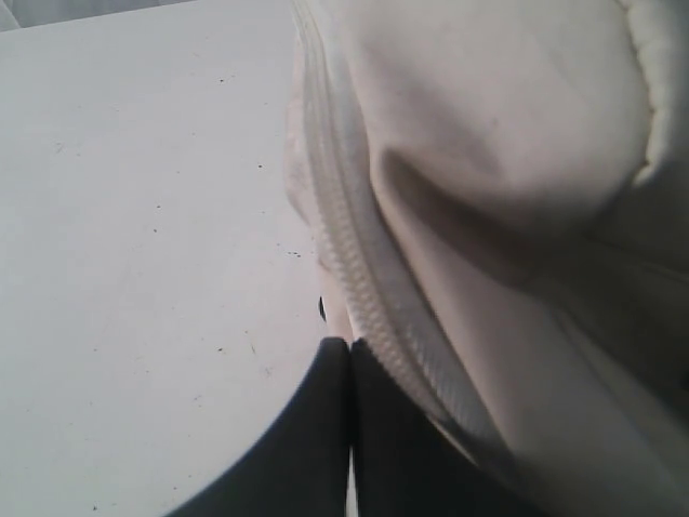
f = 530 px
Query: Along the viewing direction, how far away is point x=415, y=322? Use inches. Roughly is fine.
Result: The depth is 3 in.
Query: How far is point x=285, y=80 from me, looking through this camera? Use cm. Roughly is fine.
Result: Roughly 48 cm.
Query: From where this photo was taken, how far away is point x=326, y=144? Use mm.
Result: The depth is 94 mm.
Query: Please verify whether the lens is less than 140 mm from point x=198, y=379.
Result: no
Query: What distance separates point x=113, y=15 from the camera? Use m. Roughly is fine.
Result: Depth: 0.65 m.
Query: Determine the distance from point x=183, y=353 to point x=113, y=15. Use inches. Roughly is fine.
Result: That's roughly 21 in.
